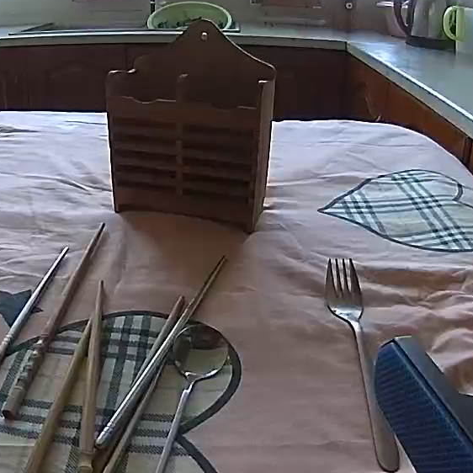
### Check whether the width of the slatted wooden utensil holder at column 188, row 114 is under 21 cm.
yes

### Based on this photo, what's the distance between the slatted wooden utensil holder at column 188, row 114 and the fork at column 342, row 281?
around 18.2 cm

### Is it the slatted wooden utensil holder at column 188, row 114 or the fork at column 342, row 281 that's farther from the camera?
the slatted wooden utensil holder

